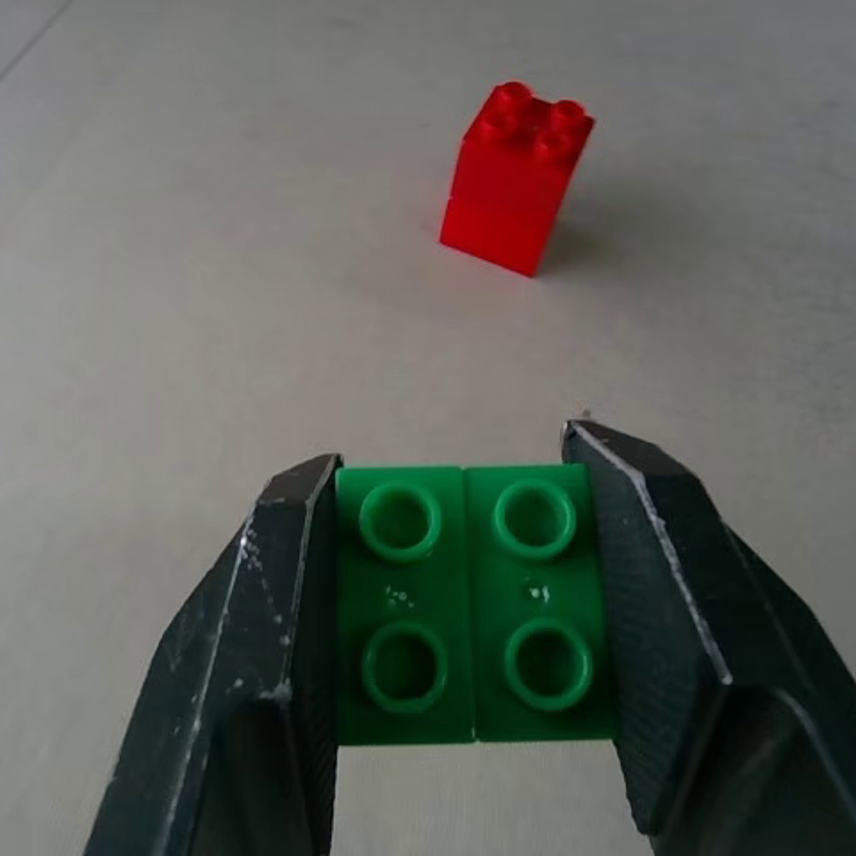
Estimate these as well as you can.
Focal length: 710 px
[request] Judging by the image, how wide do you think the red cube at column 516, row 184 is?
[reply] The span of the red cube at column 516, row 184 from edge to edge is 3.1 centimeters.
[request] How long does the red cube at column 516, row 184 measure from end to end?
[reply] The longest visible dimension of the red cube at column 516, row 184 is 4.6 centimeters.
